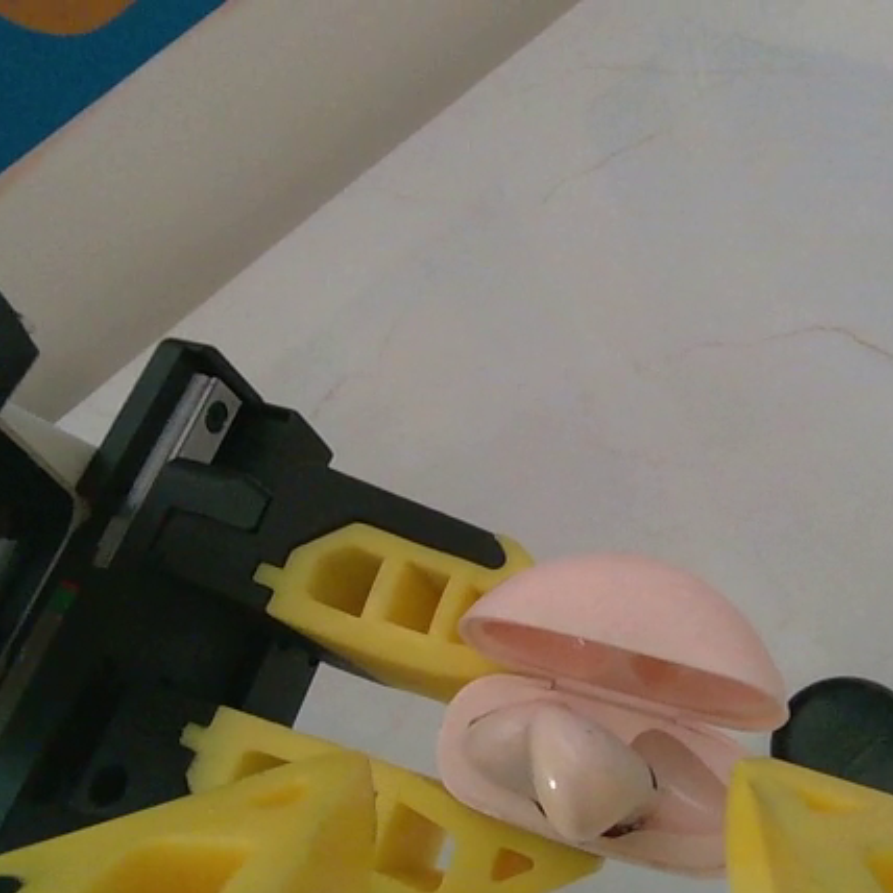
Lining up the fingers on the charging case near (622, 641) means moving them 1.0 cm right and 0.7 cm up.
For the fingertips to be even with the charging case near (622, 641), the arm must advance 1.9 cm.
